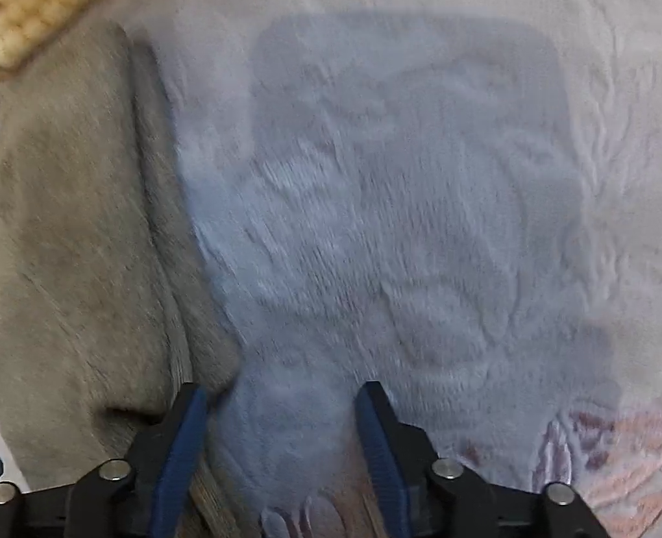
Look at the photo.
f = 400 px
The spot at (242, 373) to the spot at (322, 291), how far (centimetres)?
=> 4.7 centimetres.
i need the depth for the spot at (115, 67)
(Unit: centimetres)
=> 16.1 centimetres.
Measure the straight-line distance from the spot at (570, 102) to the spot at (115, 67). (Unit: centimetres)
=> 20.0 centimetres.
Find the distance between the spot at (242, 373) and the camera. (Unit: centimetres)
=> 15.1 centimetres.
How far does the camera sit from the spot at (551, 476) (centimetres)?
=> 11.6 centimetres.
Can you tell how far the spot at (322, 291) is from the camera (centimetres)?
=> 14.0 centimetres.
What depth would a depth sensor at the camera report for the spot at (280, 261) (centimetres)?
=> 14.7 centimetres.
